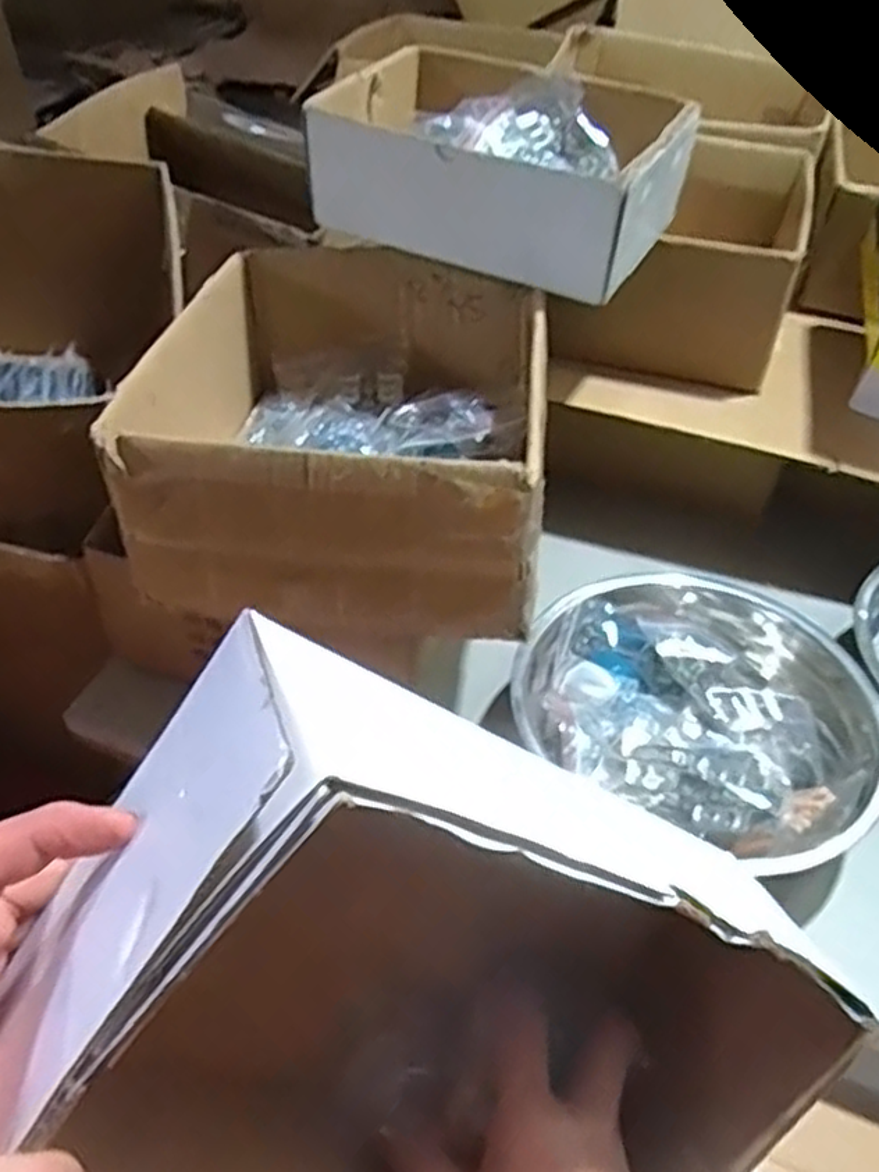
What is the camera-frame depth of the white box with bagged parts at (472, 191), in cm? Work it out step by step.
Edge pixels: (304, 110), (677, 208)
Physical size across the view: about 30.0 cm
Size in the image = sqrt((677 - 304)^2 + (208 - 110)^2) = 386 px
Focal length: about 900 px
Distance from the camera = focal length * physical size / size in the image = 900 * 30.0 / 386 = 69.9 cm
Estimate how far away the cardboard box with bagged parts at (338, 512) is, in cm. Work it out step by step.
Edge pixels: (92, 440), (545, 440)
Physical size across the view: about 32.0 cm
Size in the image = 545 - 92 = 453 px
Distance from the camera = focal length * physical size / size in the image = 900 * 32.0 / 453 = 63.6 cm
